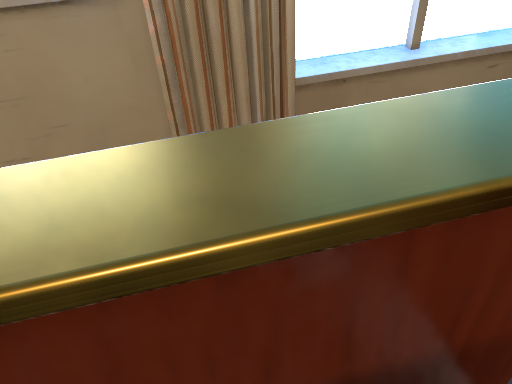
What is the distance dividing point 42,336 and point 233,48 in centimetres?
110.5

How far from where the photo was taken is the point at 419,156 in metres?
0.12

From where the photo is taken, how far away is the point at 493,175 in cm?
11.1

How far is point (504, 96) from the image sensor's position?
0.15 metres

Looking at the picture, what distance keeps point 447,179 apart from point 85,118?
1290 millimetres

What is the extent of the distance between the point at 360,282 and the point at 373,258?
12 mm

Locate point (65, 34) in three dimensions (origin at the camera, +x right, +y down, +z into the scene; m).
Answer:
(-0.514, -0.425, 1.091)

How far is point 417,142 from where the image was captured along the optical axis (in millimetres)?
126

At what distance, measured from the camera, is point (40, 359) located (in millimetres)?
128

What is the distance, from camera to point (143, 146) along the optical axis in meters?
0.13

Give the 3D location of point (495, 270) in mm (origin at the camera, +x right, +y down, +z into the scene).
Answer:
(98, 32, 165)

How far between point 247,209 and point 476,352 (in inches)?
6.95

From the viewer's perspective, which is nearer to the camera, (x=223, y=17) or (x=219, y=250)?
(x=219, y=250)

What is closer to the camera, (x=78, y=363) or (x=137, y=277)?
(x=137, y=277)

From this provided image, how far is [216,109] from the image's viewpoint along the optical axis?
1.27 metres

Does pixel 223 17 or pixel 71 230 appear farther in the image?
pixel 223 17

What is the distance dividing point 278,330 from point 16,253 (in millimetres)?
93

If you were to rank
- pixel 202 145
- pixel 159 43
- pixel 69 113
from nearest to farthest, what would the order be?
pixel 202 145 → pixel 159 43 → pixel 69 113

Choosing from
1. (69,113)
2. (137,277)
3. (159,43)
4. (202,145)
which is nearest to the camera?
(137,277)

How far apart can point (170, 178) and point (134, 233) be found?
2.3cm

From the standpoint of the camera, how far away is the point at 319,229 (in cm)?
10.2

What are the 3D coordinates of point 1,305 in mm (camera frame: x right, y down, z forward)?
(-57, 25, 90)

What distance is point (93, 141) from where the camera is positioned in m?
1.29
